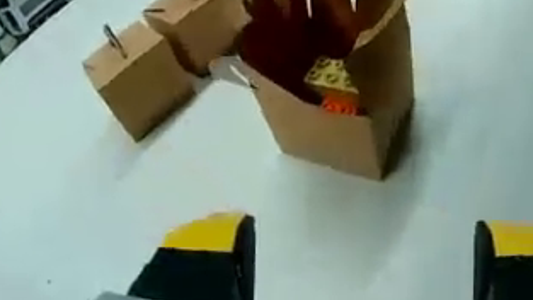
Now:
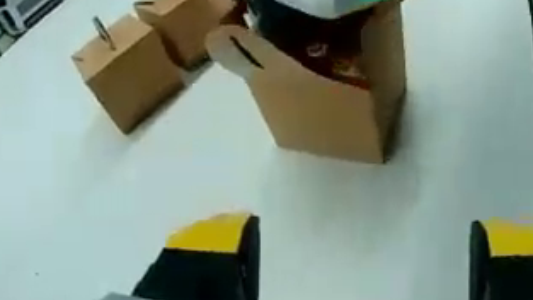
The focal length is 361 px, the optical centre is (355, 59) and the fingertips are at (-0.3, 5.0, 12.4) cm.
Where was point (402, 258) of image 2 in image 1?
[405, 268]
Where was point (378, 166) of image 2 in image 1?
[380, 181]
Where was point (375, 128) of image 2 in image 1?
[374, 149]
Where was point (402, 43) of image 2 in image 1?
[411, 53]
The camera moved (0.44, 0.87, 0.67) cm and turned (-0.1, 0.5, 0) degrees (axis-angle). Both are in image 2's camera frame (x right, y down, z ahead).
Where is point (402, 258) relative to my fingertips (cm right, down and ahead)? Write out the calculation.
Same point in image 1: (405, 268)
Lens distortion: too large to triangulate
Estimated depth: about 21.5 cm
Right of the camera: about 3.2 cm
Down from the camera: about 13.4 cm
From the fingertips = (right, down, depth) - fingertips = (3.2, 13.4, 21.5) - (-0.3, 5.0, 12.4) = (3.5, 8.4, 9.1) cm
Would the fingertips close on that exact spot? no
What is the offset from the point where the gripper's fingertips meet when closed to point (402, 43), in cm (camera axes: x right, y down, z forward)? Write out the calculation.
Same point in image 1: (411, 53)
Lens distortion: small
Corrected for the turn = (411, 53) rotated by (0.1, -0.5, 0) degrees = (408, 52)
Shift in y = 52 - 43 = 9 px, too small to triangulate
Estimated depth: about 30.4 cm
Right of the camera = (x - centre x) * depth / focal length = (402 - 355) * 30.4 / 361 = 4.0 cm
Down from the camera = (y - centre y) * depth / focal length = (43 - 59) * 30.4 / 361 = -1.3 cm
From the fingertips = (right, down, depth) - fingertips = (4.0, -1.3, 30.4) - (-0.3, 5.0, 12.4) = (4.3, -6.3, 18.0) cm
Would the fingertips close on that exact spot? no
